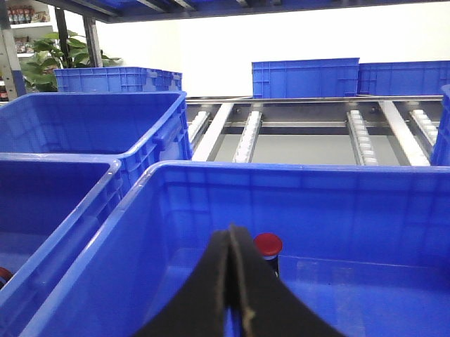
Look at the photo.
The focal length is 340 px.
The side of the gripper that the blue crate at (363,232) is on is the right.
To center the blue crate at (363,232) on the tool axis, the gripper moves 188 mm to the right and 185 mm down.
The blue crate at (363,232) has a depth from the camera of 471 mm.
